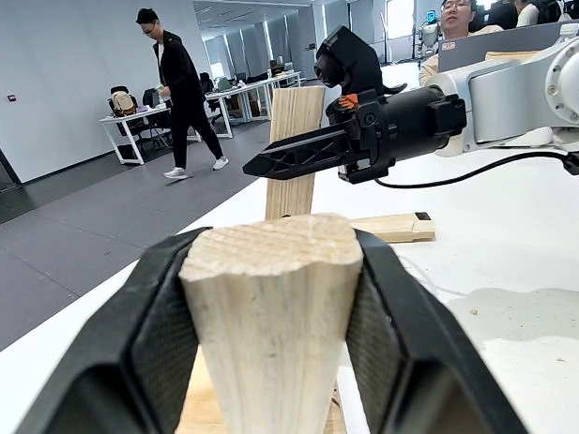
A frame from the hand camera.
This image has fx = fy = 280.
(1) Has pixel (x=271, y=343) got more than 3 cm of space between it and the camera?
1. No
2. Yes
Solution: 2. Yes
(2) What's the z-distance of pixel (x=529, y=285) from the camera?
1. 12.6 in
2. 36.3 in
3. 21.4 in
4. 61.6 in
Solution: 1. 12.6 in
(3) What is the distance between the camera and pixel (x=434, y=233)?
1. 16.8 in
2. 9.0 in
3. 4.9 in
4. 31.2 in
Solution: 1. 16.8 in
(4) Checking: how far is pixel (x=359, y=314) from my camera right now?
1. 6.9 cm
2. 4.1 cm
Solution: 1. 6.9 cm
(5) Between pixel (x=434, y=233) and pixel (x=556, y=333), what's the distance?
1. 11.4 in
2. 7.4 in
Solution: 2. 7.4 in
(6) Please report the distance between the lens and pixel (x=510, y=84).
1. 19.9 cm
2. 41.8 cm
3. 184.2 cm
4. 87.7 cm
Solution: 1. 19.9 cm
